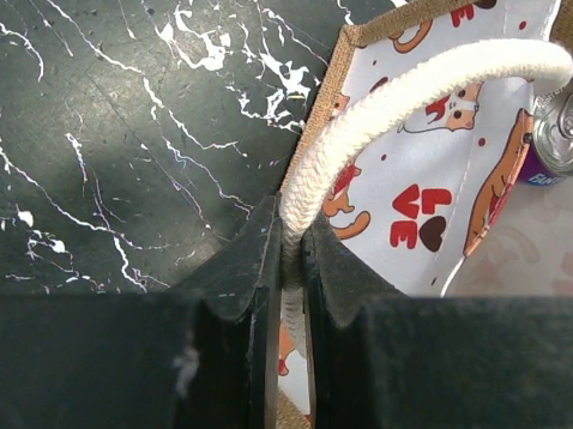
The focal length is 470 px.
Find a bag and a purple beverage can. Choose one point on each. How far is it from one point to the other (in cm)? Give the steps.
Bag: pixel (409, 157), depth ≈ 21.1 cm
Purple beverage can: pixel (572, 119), depth ≈ 23.0 cm
Difference across the image ≈ 8.8 cm
Depth difference = 23.0 − 21.1 = 1.9 cm
Total distance = √(difference across the image² + depth difference²) = √(8.8² + 1.9²) = 9.0 cm
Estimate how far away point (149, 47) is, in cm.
26.4
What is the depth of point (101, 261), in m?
0.256
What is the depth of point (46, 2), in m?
0.244
